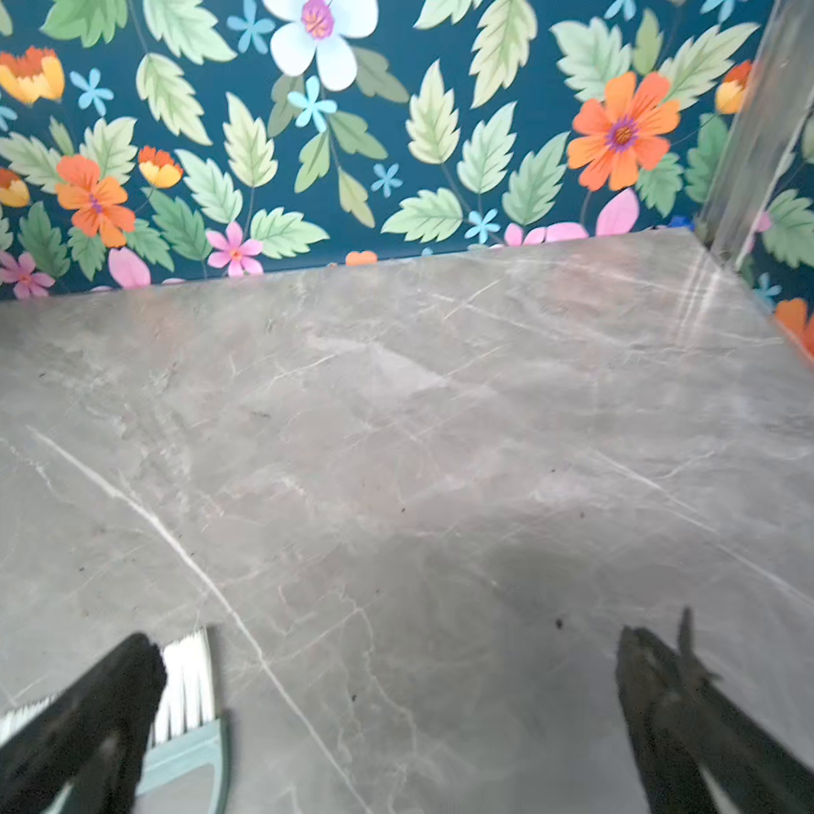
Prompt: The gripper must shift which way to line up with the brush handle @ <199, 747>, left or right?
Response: left

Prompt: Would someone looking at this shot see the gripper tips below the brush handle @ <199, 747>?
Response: no

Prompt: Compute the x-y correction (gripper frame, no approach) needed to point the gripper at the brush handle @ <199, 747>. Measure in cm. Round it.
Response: left: 8 centimeters, then down: 13 centimeters

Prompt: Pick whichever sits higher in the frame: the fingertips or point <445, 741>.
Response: the fingertips

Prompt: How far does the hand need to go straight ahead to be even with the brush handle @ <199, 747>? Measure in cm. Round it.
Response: 5 centimeters

